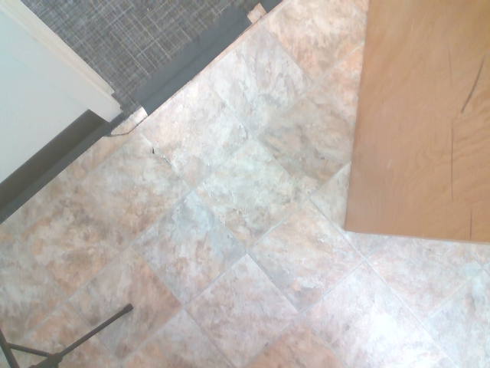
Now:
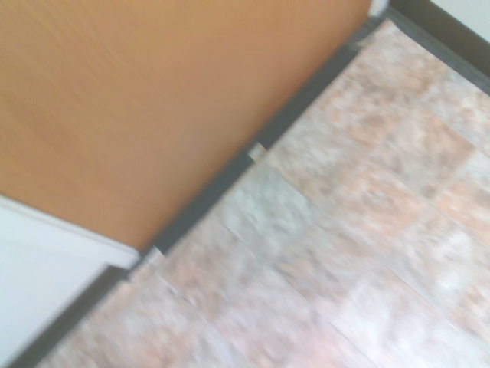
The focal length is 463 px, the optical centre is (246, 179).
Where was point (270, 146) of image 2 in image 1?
[271, 8]
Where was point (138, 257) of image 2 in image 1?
[119, 110]
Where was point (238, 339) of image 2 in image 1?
[216, 204]
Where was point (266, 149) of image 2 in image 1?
[267, 12]
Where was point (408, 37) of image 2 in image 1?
out of view
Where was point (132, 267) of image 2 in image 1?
[113, 120]
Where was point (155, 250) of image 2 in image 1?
[137, 105]
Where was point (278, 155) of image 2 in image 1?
[278, 19]
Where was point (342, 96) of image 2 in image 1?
out of view
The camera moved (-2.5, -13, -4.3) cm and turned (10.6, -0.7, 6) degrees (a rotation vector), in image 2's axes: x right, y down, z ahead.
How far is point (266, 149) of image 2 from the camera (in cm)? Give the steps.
In image 1: (267, 12)
Lens distortion: small
Corrected for the turn = (267, 12) rotated by (-10.6, 0.7, -6) degrees = (259, 102)
Parallax in y = 102 − 149 = -47 px
Pixels from centre = 102 − 179 = -77 px
Depth = (focal length × move down − pixels from centre × move ahead) / parallax = (463 × (-13) − (-77) × (-4.3)) / (-47) = (-6019 − 331.1) / (-47) = -6350.1 / (-47) = 135.1 cm
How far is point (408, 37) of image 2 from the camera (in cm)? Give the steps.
In image 1: out of view, so can't triangulate
Depth by eye ≈ 141.8 cm
